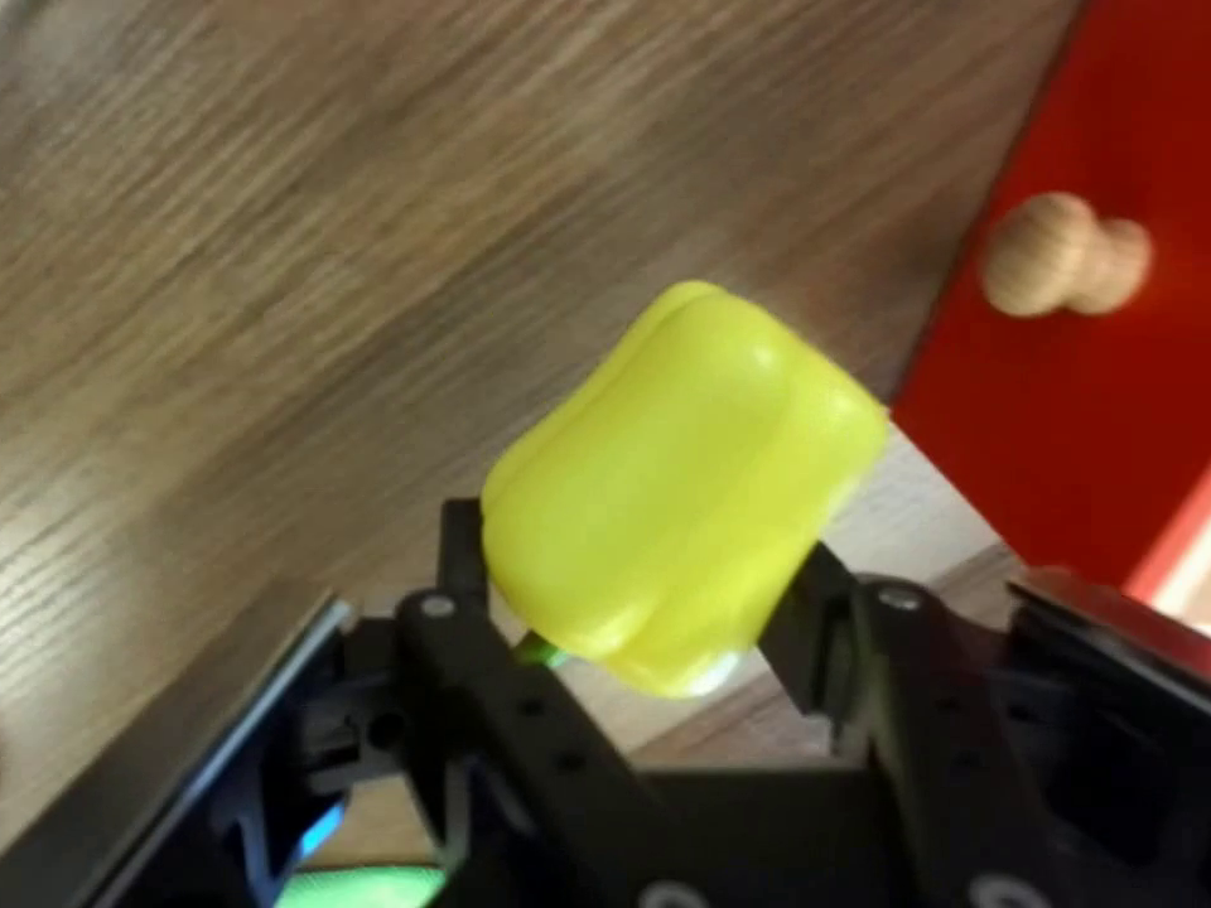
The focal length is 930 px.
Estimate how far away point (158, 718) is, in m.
0.10
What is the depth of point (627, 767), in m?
0.09
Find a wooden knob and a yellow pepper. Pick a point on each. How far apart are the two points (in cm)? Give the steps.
Wooden knob: pixel (1064, 254), depth ≈ 16.9 cm
Yellow pepper: pixel (679, 493), depth ≈ 14.4 cm
Difference in the image plane ≈ 8.7 cm
Depth difference = 16.9 - 14.4 = 2.5 cm
Straight-line distance = sqrt(difference in the image plane^2 + depth difference^2) = sqrt(8.7^2 + 2.5^2) = 9.1 cm
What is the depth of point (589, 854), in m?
0.07
